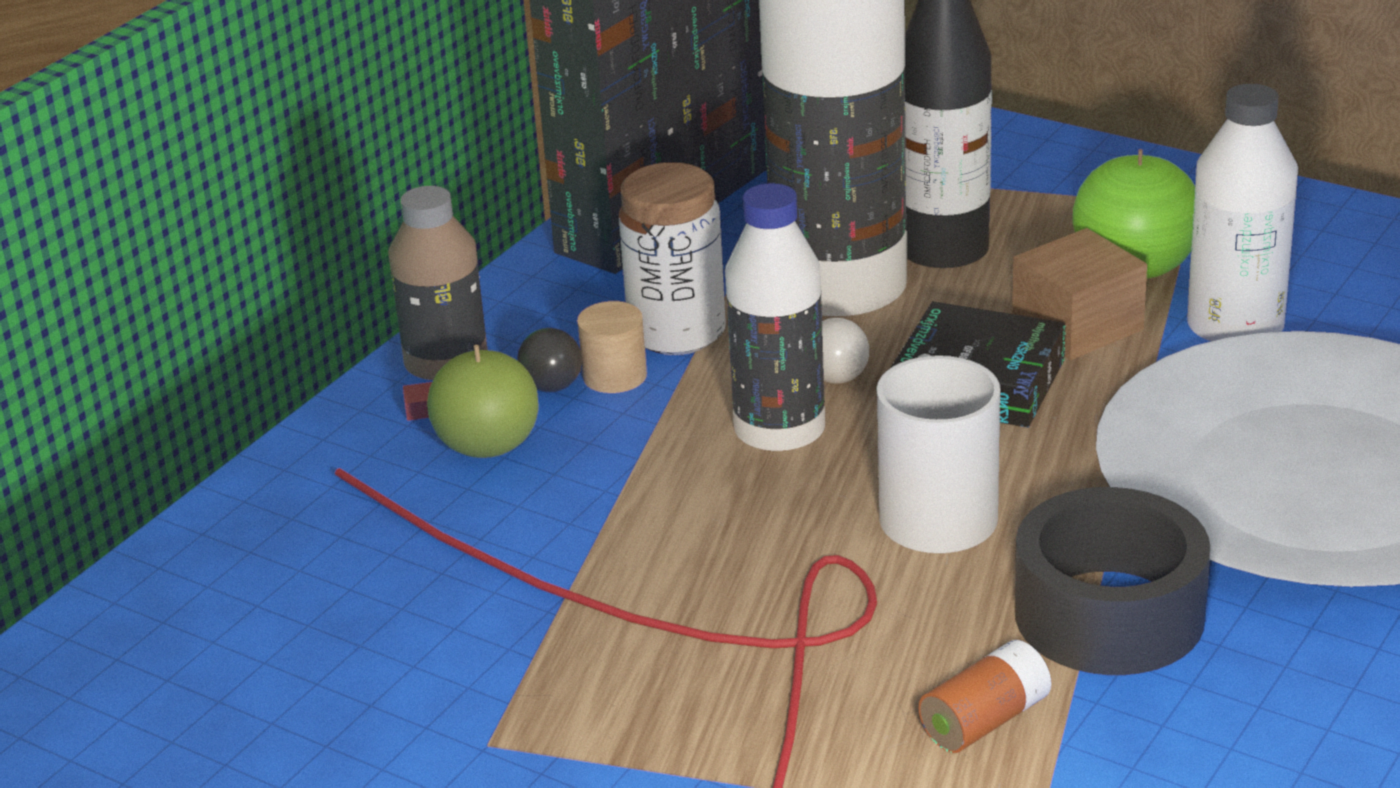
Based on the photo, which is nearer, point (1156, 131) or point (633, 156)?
point (633, 156)

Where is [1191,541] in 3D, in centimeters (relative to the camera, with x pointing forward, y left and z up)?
(130.8, -25.5, -7.7)

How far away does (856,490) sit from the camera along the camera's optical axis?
1.445 metres

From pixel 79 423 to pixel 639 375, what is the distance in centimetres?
43.2

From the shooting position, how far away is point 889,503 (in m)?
1.392

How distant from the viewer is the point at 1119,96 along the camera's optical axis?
1.885 m

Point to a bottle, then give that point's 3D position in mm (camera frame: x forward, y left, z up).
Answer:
(435, 284), at (1531, 161, 66)

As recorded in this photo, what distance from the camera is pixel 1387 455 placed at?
4.727 ft

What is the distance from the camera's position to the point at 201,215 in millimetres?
1785

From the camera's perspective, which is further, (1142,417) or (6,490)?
(6,490)

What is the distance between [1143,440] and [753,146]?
42.3cm

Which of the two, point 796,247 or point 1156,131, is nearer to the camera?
point 796,247

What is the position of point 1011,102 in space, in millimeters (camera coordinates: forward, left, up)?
(1941, -240, 224)

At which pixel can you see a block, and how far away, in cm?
(1082, 290), 152.5 cm

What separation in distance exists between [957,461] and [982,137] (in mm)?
323

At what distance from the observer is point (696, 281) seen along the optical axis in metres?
1.545

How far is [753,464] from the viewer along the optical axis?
1.472 meters

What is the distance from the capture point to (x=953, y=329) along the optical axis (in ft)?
5.022

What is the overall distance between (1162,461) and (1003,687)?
9.69 inches
